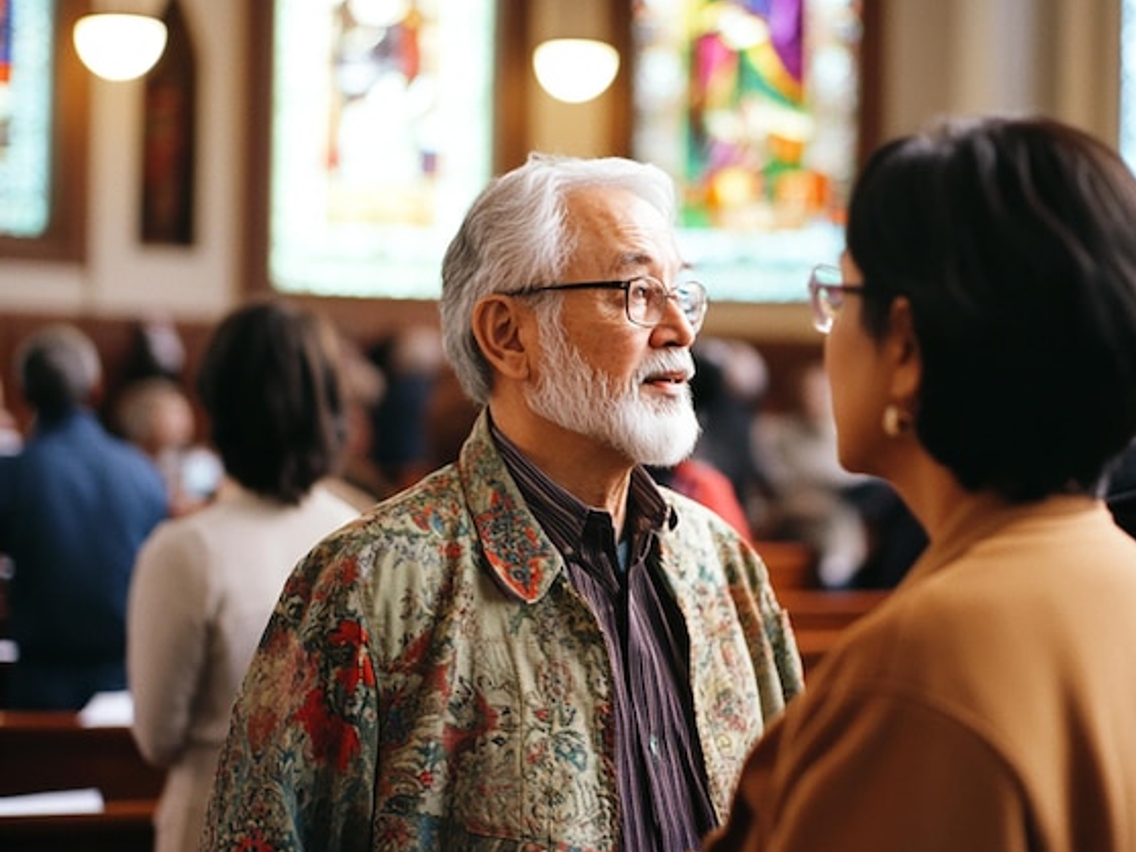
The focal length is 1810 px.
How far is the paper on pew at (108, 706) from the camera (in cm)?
351.6
